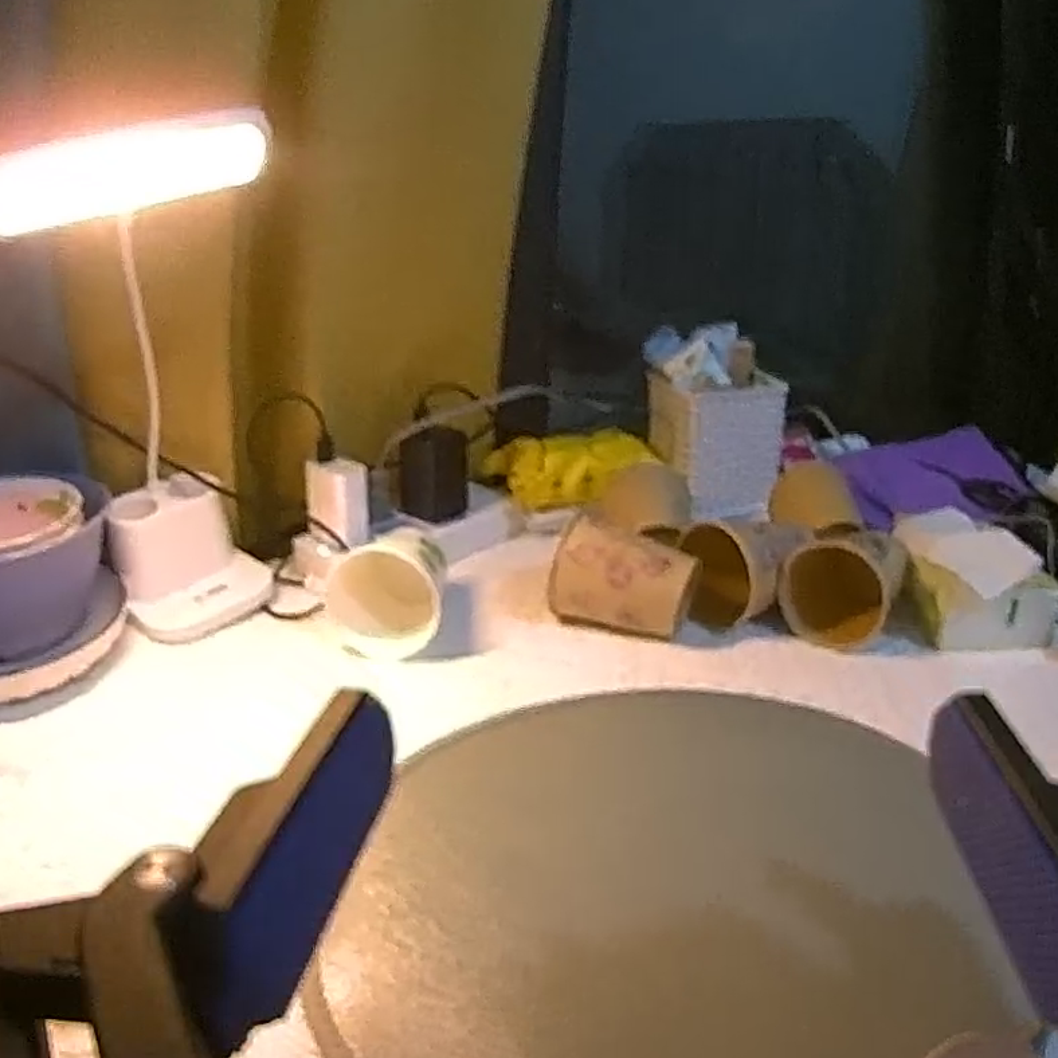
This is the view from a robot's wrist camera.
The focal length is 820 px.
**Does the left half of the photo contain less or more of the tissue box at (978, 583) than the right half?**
Less

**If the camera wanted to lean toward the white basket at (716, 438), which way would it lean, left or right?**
Right

